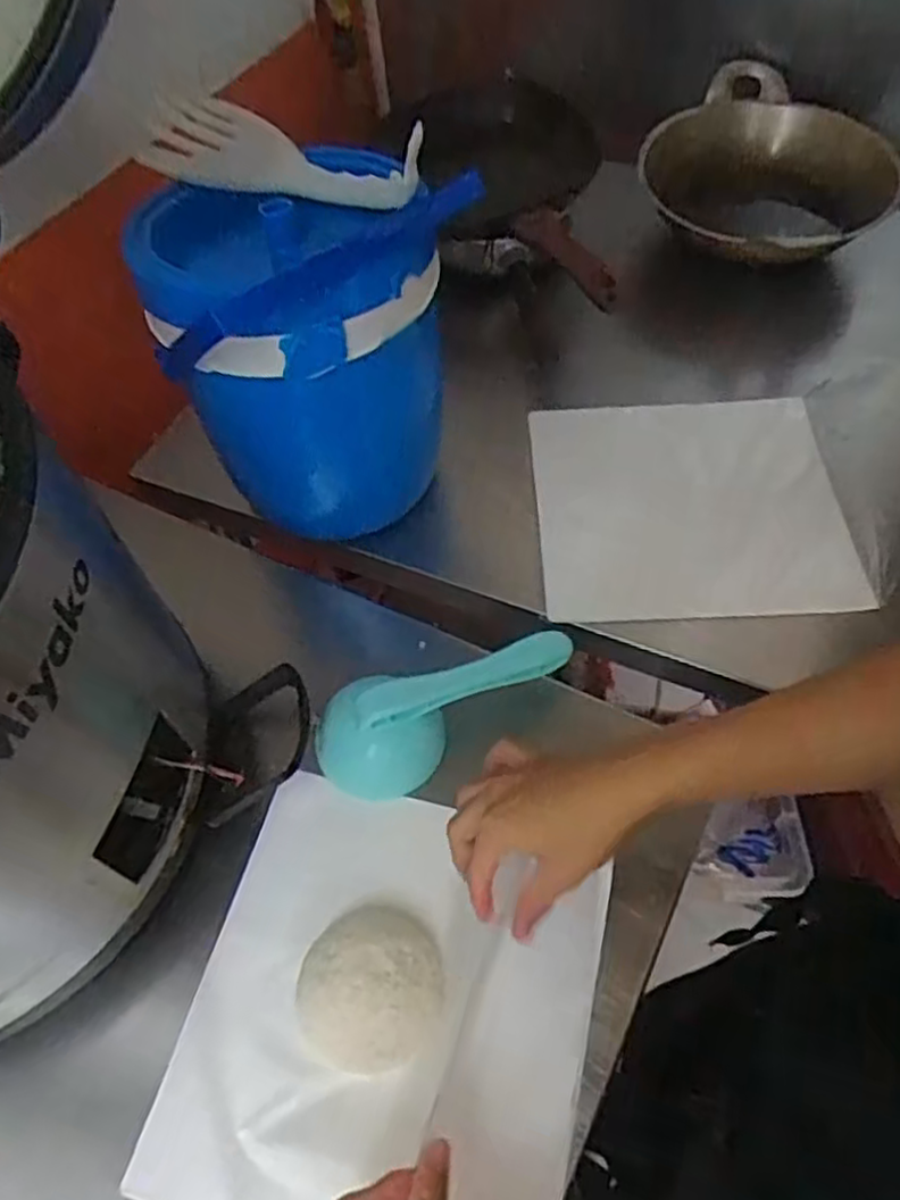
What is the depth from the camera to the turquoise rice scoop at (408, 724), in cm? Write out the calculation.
Edges: (317, 728), (568, 661)
Actual size across the line of sight ≈ 19.4 cm
Size in the image = √((568 - 317)² + (728 - 661)²) = 260 px
Focal length ≈ 800 px
Distance from the camera = focal length · actual size / size in the image = 800 · 19.4 / 260 = 59.7 cm
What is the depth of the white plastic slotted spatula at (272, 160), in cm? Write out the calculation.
Edges: (138, 149), (419, 184)
Actual size across the line of sight ≈ 21.6 cm
Size in the image = √((419 - 138)² + (184 - 149)²) = 283 px
Distance from the camera = focal length · actual size / size in the image = 800 · 21.6 / 283 = 61.1 cm
